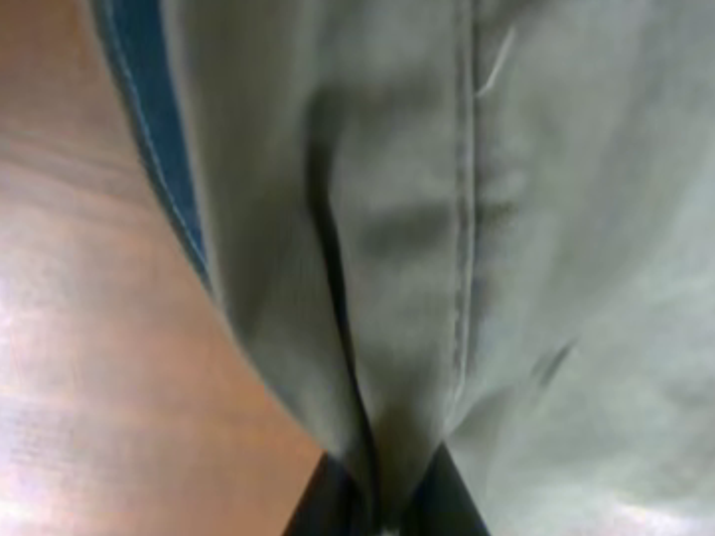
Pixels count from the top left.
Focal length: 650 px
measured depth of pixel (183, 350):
28.2 cm
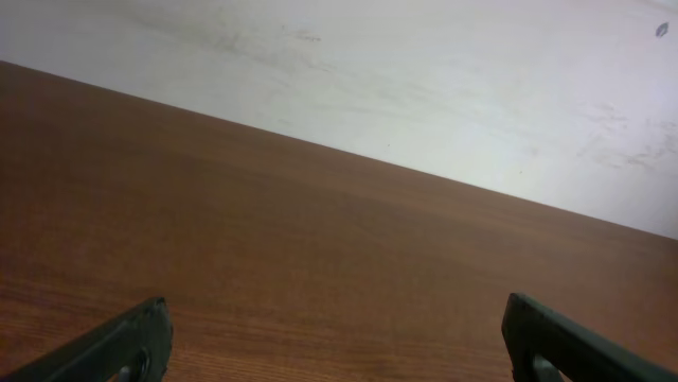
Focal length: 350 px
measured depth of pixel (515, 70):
57.1 cm
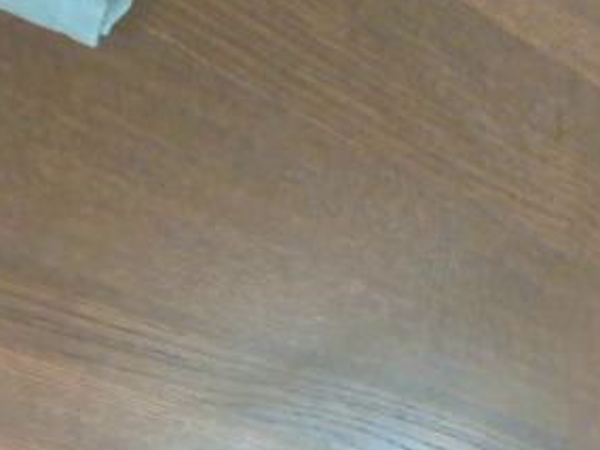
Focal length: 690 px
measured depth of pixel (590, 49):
44.3 cm
